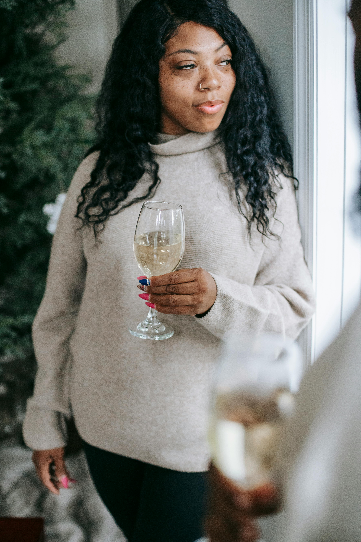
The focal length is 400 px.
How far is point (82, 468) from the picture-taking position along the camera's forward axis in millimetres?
1963

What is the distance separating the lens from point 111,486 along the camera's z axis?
3.37 ft

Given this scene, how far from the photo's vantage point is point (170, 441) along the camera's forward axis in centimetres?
92

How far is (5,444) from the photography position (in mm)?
2014

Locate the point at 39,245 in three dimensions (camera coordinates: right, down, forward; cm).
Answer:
(-66, -12, 187)

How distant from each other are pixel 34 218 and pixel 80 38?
2.68 ft

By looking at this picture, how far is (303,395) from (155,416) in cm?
68

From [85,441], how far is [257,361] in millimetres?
857

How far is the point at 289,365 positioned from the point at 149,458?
2.34 feet

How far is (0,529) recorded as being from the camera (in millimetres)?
1153

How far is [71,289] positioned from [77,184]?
28 cm

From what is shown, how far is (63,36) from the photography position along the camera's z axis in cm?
160

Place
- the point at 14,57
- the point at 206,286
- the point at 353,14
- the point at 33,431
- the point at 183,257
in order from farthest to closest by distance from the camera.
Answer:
1. the point at 14,57
2. the point at 33,431
3. the point at 183,257
4. the point at 206,286
5. the point at 353,14

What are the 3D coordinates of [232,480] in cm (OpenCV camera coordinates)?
(4, 17, 33)

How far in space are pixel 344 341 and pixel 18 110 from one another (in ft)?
5.82

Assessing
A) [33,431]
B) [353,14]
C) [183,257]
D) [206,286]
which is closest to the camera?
[353,14]

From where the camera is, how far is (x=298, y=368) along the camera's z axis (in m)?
0.36

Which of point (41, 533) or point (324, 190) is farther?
point (41, 533)

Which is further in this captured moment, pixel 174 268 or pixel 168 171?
pixel 168 171

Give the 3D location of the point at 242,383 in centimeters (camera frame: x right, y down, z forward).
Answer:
(5, 10, 35)

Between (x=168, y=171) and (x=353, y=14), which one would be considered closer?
(x=353, y=14)

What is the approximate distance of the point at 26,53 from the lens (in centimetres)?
160

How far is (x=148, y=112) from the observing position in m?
0.95
